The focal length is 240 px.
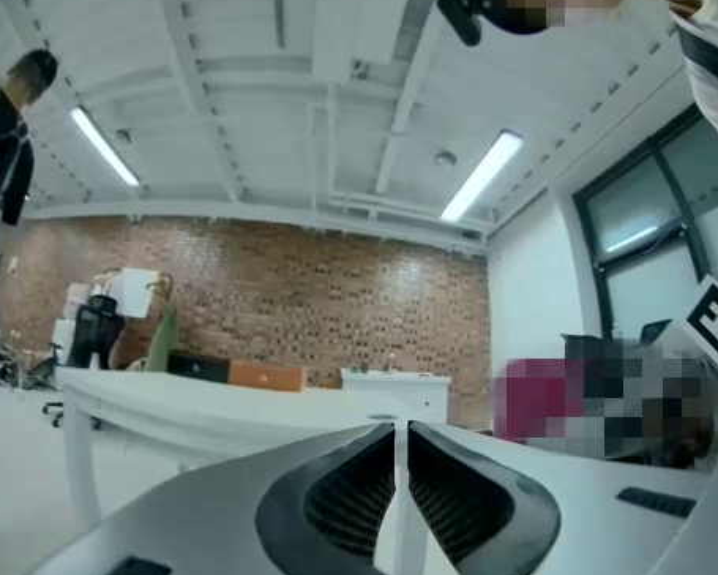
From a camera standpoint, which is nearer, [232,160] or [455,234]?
[232,160]

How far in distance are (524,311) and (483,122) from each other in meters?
1.912

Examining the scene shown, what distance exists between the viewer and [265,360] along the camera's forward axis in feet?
7.775

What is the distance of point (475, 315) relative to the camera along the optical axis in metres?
2.751

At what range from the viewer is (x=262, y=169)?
2627 mm

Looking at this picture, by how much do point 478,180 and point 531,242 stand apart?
3.197ft

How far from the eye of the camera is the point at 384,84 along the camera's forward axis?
1.585 m

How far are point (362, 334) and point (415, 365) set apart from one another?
2.276 ft

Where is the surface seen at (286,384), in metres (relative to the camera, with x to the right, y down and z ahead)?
(-0.232, 0.297, 0.706)

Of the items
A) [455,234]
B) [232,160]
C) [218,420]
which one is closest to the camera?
[218,420]

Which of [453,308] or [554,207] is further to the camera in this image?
[453,308]

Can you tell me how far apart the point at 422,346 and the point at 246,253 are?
2282 millimetres

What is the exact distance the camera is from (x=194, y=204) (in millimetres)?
2844

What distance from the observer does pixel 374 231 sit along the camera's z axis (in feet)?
9.503

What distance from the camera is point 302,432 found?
32.2 centimetres

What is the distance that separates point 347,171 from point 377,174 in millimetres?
326

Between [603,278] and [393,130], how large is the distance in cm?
225.3

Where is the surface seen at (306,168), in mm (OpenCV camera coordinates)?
(-603, -1323, 2556)

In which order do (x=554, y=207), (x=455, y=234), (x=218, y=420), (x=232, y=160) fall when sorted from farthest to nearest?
(x=455, y=234) > (x=232, y=160) > (x=554, y=207) > (x=218, y=420)

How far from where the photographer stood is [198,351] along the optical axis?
2320 mm

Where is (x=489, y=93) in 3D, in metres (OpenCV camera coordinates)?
(0.960, -1.572, 1.435)

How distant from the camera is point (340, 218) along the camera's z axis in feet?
9.389
